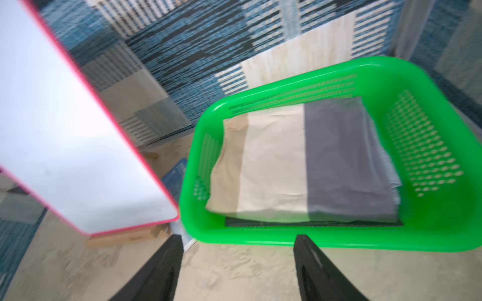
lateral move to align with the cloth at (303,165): Right: 10.7 centimeters.
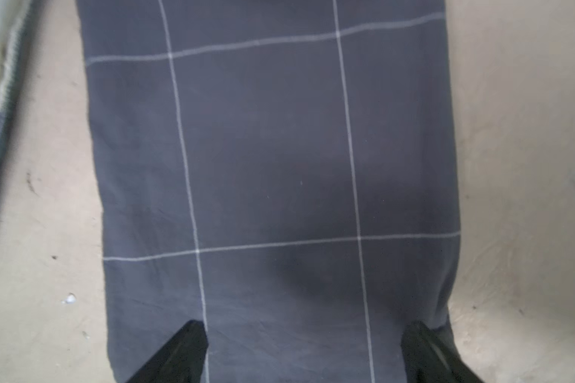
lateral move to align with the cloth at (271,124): Left: 1.9 centimeters.
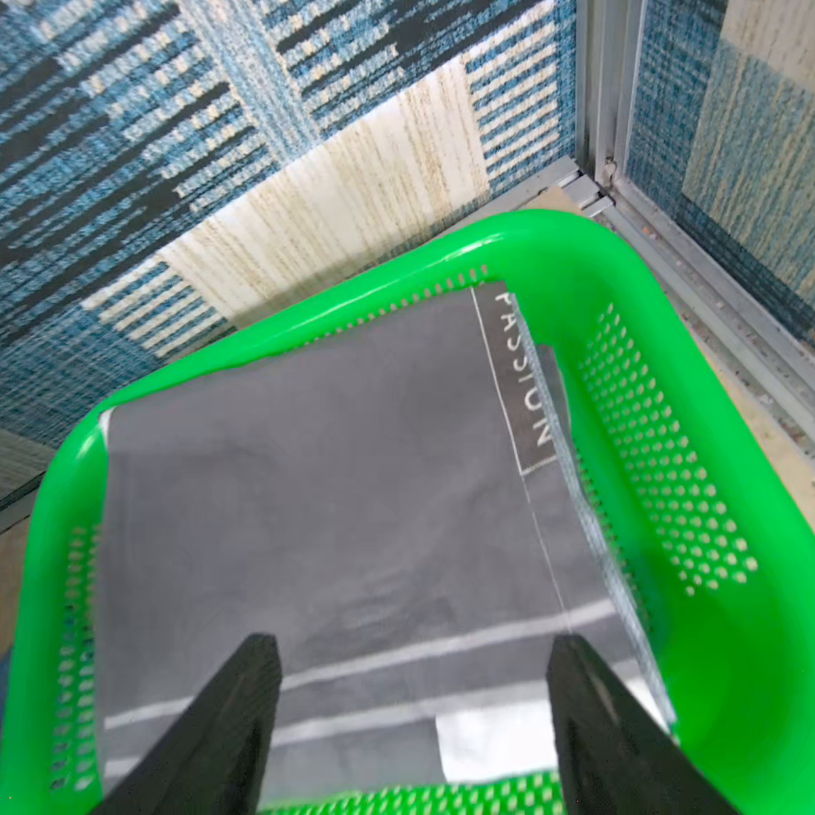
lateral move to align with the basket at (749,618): Right: 13.8 centimeters.
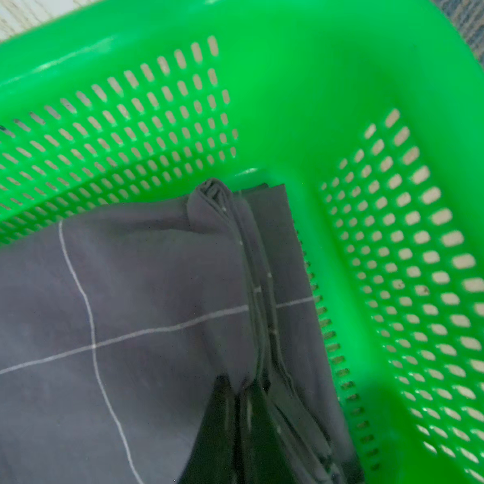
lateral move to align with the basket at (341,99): Right: 4.4 centimeters.
